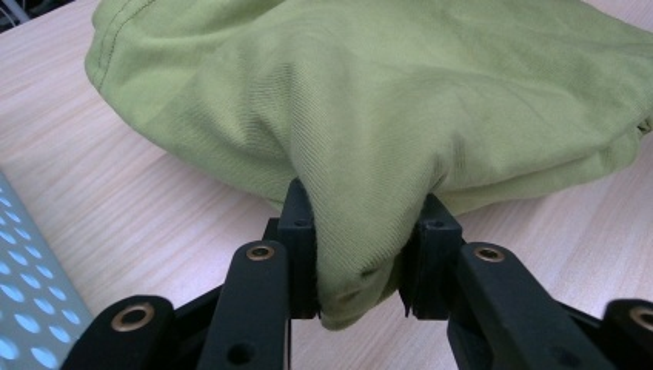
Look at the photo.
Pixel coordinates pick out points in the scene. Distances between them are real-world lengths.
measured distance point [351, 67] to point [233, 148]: 4.8 centimetres
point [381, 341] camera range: 14.7 centimetres
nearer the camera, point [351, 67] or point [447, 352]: Point [351, 67]
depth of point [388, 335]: 14.8 centimetres
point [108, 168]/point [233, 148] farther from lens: Point [108, 168]
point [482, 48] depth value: 16.1 centimetres
